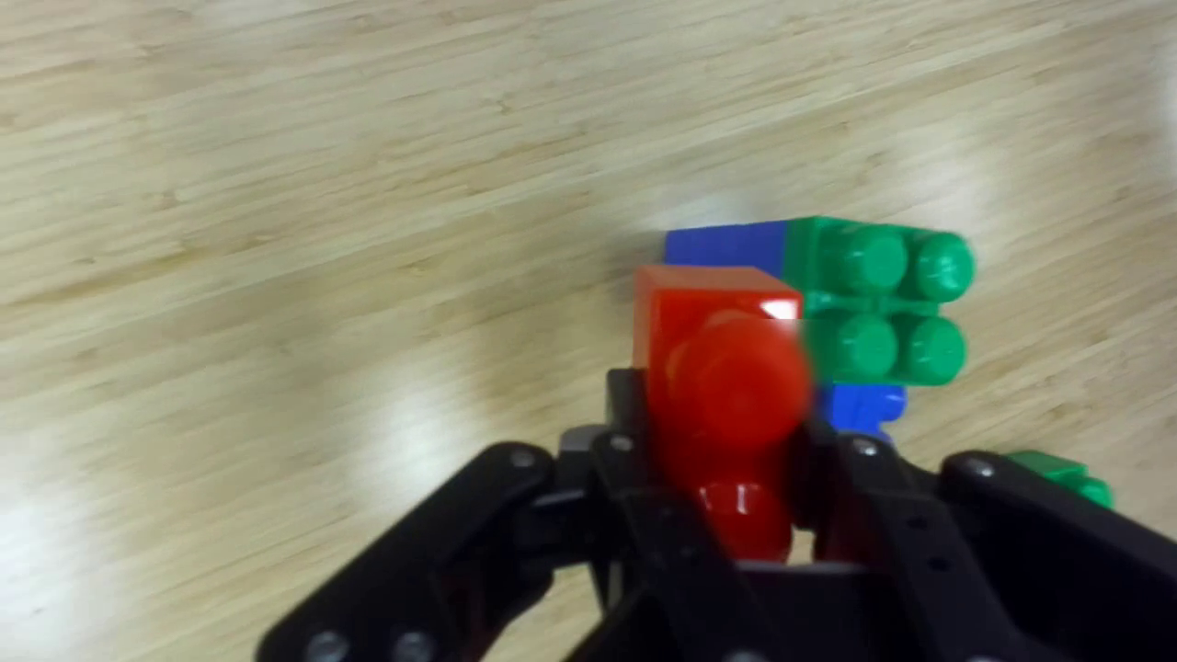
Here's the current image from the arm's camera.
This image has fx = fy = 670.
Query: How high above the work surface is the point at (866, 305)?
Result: It's 129mm up.
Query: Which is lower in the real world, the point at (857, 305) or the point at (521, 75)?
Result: It's the point at (521, 75).
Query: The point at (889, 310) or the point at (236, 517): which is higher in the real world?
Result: It's the point at (889, 310).
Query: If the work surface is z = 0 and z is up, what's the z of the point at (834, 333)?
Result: Its height is 135mm.
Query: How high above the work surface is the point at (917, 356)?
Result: It's 137mm up.
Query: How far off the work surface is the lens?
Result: The camera is at 338mm.
